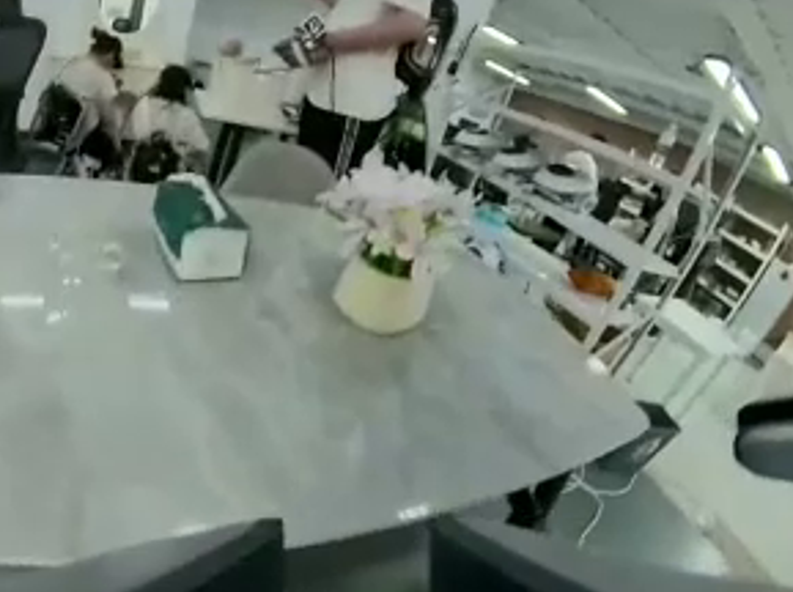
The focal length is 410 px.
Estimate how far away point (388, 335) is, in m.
0.51
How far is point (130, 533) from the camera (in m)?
0.22
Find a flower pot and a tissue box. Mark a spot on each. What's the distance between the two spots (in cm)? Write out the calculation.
Flower pot: at (380, 302), depth ~ 49.0 cm
Tissue box: at (201, 234), depth ~ 45.5 cm
Difference in the image plane ~ 22.2 cm
Depth difference = 49.0 - 45.5 = 3.5 cm
Straight-line distance = sqrt(difference in the image plane**2 + depth difference**2) = sqrt(22.2**2 + 3.5**2) = 22.5 cm
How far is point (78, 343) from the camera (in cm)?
33.6
